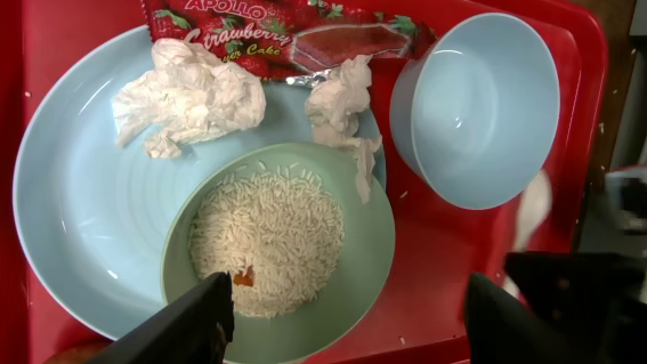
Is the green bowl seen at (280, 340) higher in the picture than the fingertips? No.
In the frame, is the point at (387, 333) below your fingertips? Yes.
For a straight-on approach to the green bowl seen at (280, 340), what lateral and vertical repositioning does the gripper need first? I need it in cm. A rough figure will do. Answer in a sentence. Getting the TCP in line with the green bowl takes 4 cm left and 11 cm down.
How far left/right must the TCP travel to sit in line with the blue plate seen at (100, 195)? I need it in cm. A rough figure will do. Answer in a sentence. The lateral offset of the blue plate seen at (100, 195) from the gripper fingertips is 13 cm left.
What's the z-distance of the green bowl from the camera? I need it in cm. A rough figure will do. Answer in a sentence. The range from the camera to the green bowl is 20 cm.
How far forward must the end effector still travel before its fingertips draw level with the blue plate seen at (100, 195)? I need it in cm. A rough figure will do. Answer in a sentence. The forward offset of the blue plate seen at (100, 195) from the gripper's fingertips along the approach axis is 9 cm.
